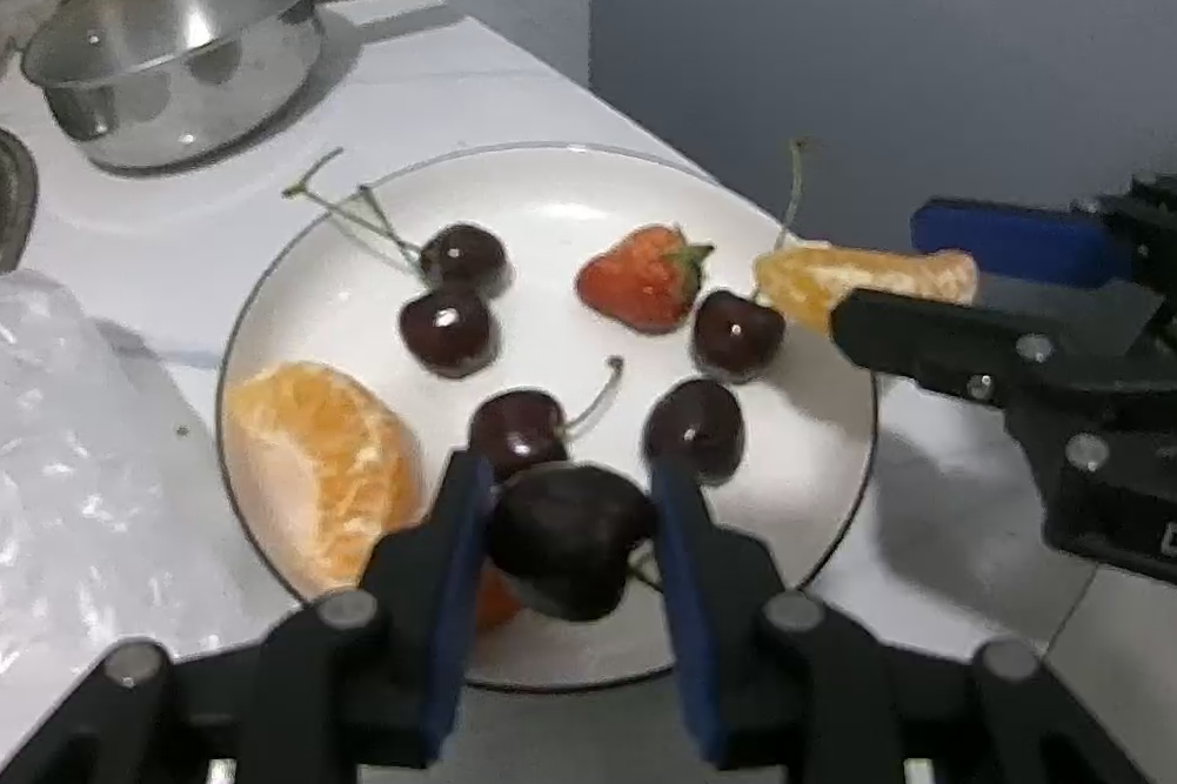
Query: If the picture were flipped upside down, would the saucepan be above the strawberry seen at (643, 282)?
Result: no
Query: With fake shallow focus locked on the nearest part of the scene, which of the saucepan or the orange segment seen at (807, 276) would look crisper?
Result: the orange segment
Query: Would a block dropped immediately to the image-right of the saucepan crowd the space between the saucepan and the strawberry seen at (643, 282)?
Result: yes
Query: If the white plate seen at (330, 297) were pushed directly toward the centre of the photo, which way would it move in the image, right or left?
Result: right
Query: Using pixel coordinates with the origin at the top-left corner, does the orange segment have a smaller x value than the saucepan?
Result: no
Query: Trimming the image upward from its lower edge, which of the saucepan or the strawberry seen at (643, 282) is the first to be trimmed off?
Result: the strawberry
